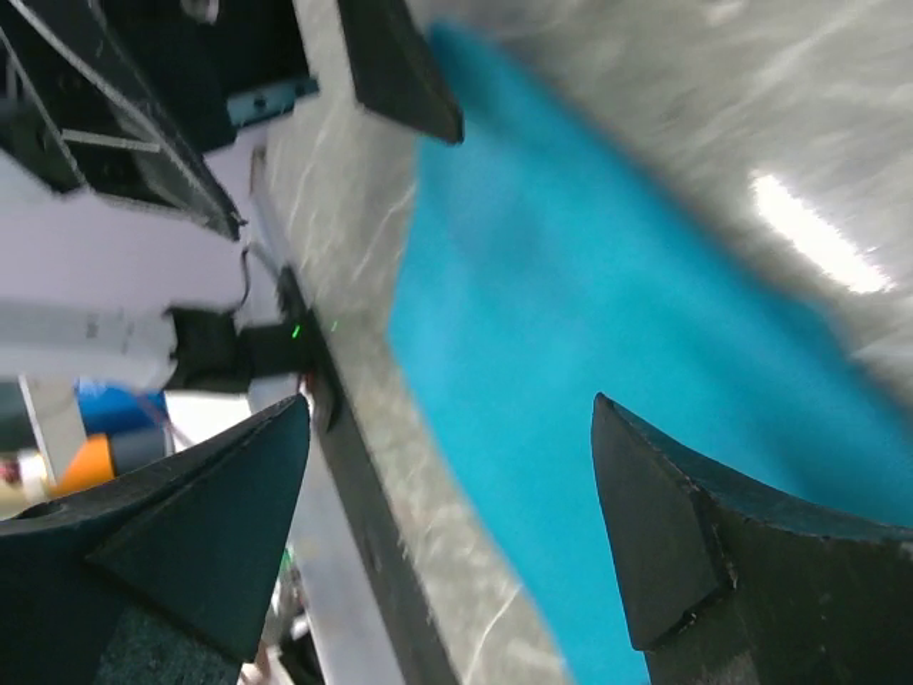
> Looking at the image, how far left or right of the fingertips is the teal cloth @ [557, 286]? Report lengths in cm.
4.2cm to the right
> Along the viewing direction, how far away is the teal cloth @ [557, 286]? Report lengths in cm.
23.4cm
